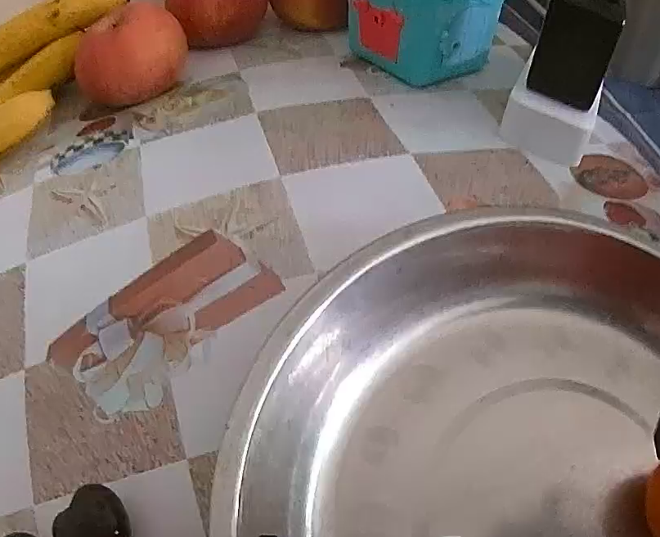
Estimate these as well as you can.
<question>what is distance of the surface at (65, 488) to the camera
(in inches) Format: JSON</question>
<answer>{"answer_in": 6.1}</answer>
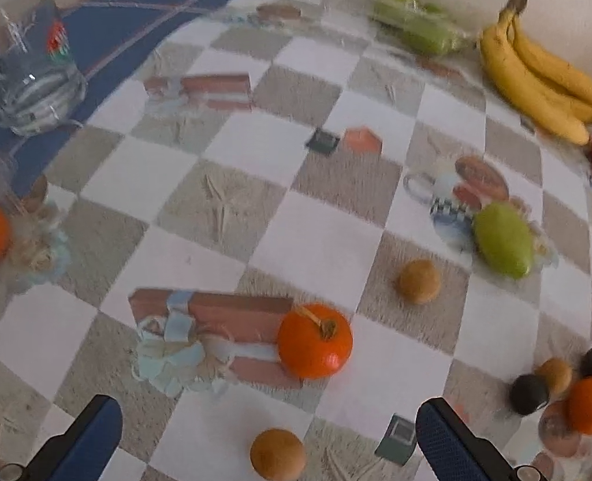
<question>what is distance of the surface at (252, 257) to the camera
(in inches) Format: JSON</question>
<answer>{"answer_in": 8.0}</answer>
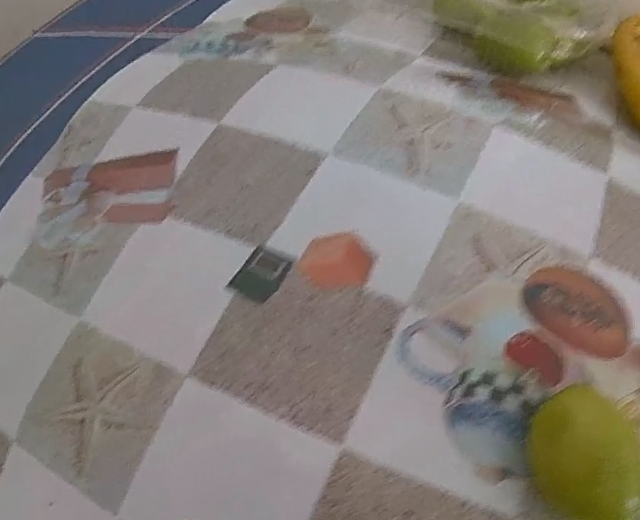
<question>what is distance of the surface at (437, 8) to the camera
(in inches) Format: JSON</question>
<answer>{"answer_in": 10.8}</answer>
